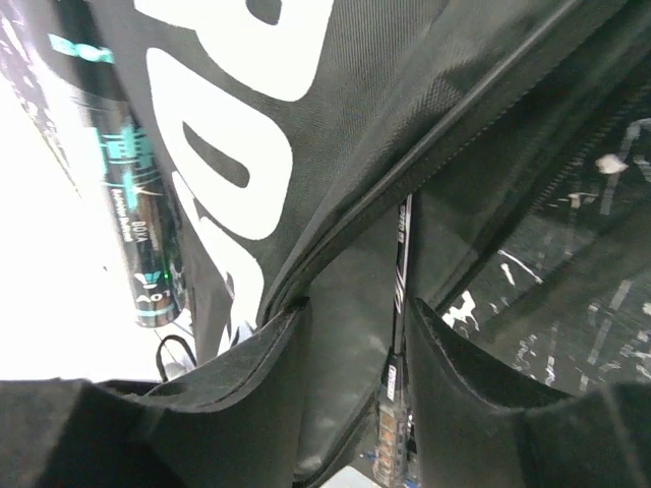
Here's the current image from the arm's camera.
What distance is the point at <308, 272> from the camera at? 5.2 inches
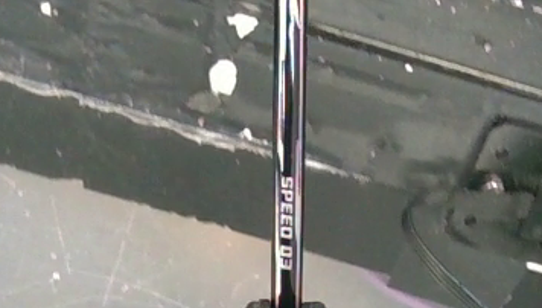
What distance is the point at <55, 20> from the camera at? 13.1 inches
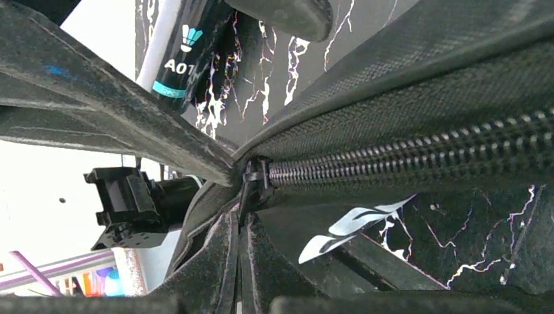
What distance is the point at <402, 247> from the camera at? 12.2 inches
